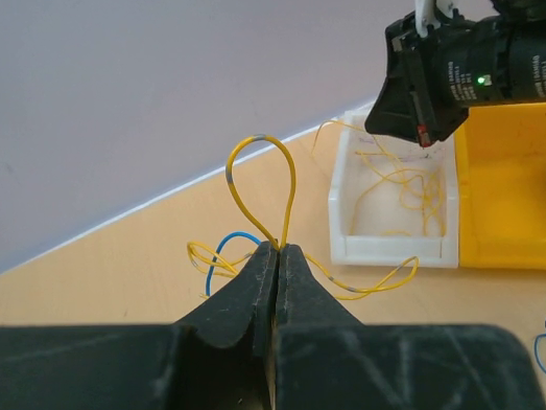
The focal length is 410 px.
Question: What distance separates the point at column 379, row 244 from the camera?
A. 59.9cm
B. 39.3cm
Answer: B

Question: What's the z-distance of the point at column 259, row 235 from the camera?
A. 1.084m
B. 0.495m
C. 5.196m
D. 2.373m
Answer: B

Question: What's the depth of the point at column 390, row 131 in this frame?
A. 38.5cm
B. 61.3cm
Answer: A

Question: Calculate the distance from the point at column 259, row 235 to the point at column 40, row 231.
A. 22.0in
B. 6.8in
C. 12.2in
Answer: C

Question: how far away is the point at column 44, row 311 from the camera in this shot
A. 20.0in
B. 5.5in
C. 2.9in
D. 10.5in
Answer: A

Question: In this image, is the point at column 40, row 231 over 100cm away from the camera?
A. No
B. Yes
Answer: A

